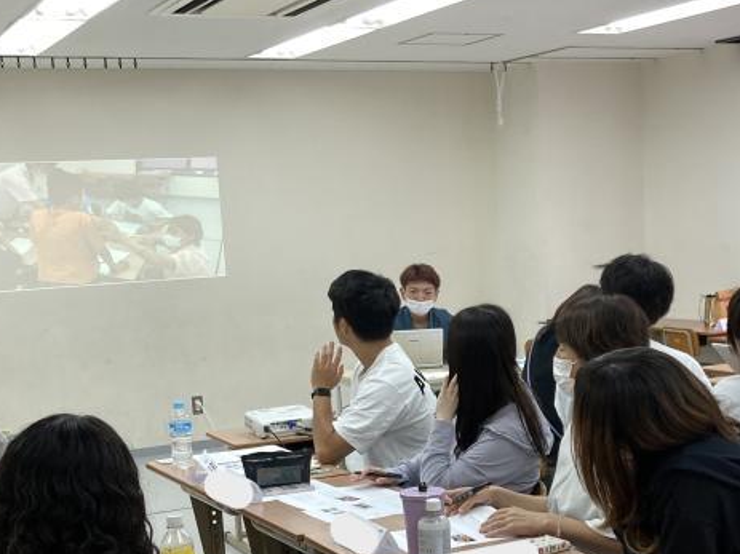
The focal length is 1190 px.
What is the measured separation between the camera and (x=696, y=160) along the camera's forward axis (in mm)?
8949

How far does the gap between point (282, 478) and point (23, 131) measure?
506cm

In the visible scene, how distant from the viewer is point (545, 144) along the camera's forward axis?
30.1 feet

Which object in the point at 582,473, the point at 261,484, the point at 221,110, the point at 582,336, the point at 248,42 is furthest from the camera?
the point at 221,110

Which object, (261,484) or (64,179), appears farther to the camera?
(64,179)

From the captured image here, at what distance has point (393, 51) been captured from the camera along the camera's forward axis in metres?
8.27

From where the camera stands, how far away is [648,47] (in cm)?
842

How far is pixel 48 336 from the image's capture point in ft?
27.7

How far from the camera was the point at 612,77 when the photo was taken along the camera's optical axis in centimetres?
939

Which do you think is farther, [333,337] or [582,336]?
[333,337]

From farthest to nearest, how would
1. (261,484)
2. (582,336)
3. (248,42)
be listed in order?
(248,42) → (261,484) → (582,336)

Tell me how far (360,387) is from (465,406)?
27.3 inches

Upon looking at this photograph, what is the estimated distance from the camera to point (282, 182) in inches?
356

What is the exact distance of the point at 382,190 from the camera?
30.7 feet

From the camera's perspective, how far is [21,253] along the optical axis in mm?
8382

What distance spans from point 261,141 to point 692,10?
11.2 feet

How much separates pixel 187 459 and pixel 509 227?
5492mm

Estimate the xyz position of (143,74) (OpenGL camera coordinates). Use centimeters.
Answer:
(-156, 139, -862)

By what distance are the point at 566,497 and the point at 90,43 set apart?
506 cm

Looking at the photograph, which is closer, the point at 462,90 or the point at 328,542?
the point at 328,542

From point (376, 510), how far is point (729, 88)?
5.99m

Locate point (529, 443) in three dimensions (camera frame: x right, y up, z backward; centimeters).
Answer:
(48, -50, -354)

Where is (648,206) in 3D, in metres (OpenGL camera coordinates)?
(2.24, 0.57, -9.51)
